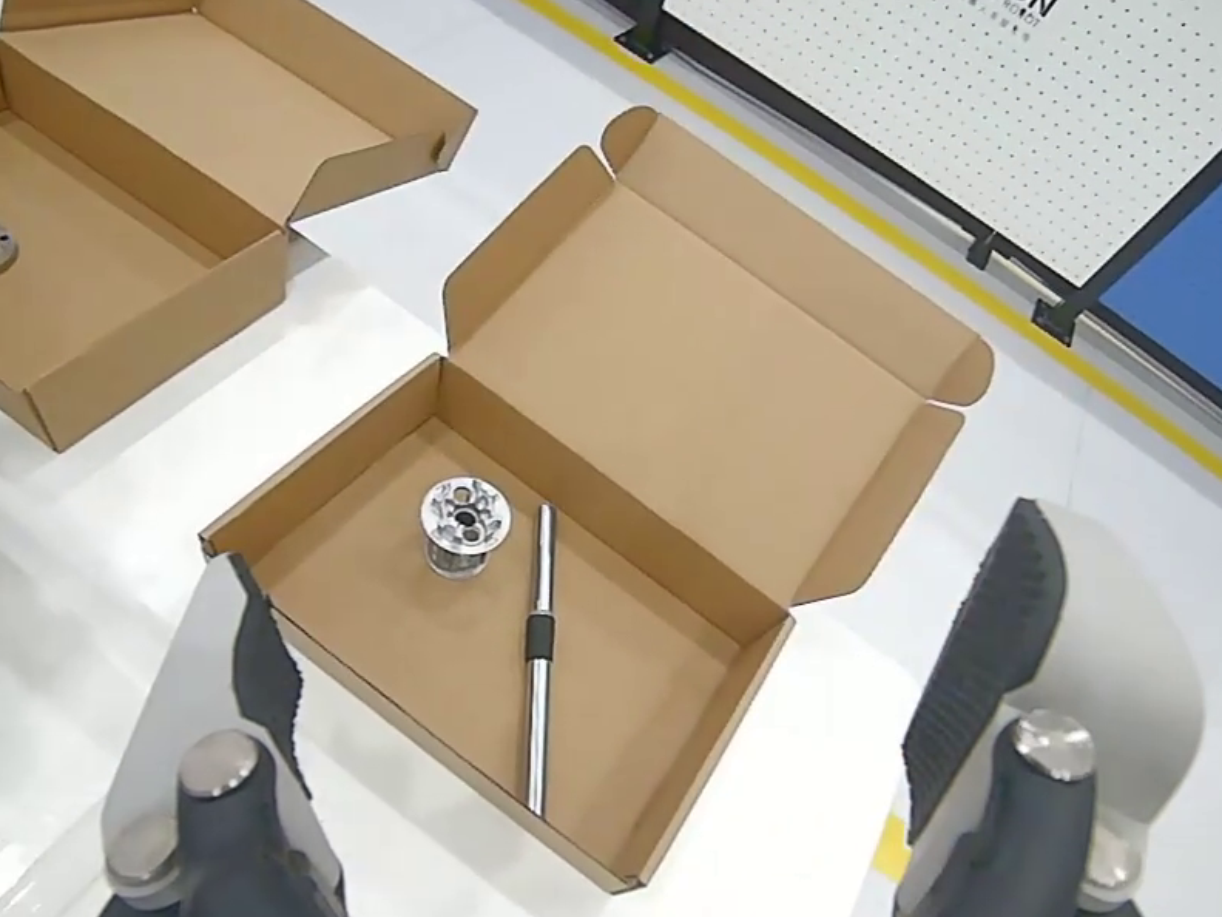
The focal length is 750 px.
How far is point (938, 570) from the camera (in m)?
1.265
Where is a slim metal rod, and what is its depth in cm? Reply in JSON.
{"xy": [542, 622], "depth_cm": 49.3}
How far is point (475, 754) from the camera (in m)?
0.462
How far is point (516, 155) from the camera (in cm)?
140.0
